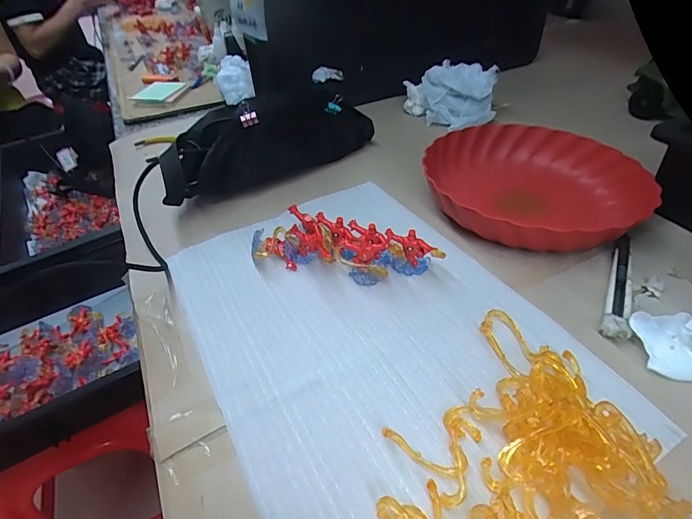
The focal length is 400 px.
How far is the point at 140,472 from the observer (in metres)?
1.03

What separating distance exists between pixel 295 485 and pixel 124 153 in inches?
23.99

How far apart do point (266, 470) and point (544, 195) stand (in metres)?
0.43

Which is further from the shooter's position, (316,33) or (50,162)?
(50,162)

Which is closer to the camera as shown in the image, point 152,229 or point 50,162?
point 152,229

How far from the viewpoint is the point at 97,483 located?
1.00m

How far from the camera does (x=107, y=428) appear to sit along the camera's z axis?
61.4 centimetres

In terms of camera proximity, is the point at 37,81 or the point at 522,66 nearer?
the point at 522,66

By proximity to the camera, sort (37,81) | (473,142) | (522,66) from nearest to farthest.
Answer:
(473,142) → (522,66) → (37,81)

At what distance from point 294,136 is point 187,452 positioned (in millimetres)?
405

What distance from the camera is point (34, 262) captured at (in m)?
0.69

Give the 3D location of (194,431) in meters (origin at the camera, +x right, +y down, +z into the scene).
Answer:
(-0.114, 0.130, 0.303)

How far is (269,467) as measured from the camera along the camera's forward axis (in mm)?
276

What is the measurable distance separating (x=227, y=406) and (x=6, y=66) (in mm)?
1182

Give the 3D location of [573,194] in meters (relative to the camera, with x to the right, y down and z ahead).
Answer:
(0.280, -0.080, 0.499)

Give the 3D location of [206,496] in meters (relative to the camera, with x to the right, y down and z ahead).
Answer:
(-0.094, 0.161, 0.271)

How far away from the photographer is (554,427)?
25.4cm

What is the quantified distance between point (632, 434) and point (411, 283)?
208mm

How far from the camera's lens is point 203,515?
262 mm

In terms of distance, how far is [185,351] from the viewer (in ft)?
1.16

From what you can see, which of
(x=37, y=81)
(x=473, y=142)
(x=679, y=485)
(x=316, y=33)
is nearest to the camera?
(x=679, y=485)

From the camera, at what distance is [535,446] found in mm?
258

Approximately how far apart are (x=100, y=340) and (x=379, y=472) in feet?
1.86
